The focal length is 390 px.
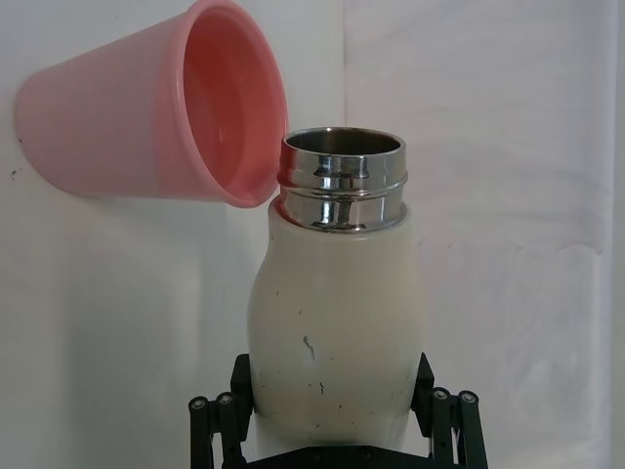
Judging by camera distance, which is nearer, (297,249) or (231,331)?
(297,249)

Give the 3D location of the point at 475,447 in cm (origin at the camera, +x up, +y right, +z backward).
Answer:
(-7.4, 5.7, -13.5)

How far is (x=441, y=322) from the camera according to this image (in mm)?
472

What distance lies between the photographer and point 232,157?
16.3cm

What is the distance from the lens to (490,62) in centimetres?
43.4

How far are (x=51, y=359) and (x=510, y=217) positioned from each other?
439mm

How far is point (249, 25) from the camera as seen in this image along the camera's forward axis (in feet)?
0.443

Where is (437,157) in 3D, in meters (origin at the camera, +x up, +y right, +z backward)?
(0.100, 0.148, -0.464)

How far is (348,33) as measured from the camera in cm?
50.1

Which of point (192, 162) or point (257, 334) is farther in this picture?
point (257, 334)

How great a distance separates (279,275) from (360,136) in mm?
61

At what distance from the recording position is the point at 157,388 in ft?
0.665

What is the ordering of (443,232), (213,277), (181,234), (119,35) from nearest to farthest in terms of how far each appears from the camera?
1. (119,35)
2. (181,234)
3. (213,277)
4. (443,232)

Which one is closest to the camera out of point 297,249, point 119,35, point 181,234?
point 297,249

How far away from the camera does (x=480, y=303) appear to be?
45.3cm

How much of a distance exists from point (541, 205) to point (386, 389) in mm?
371

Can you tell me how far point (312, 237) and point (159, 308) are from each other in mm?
119

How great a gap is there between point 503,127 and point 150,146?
42.5 centimetres

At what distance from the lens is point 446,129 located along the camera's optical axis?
0.458 meters

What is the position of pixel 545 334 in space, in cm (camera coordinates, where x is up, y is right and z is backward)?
(-10.6, 25.8, -42.8)

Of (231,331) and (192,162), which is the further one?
(231,331)

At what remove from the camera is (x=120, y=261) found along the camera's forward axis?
0.181 metres

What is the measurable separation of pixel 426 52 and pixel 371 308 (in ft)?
1.412
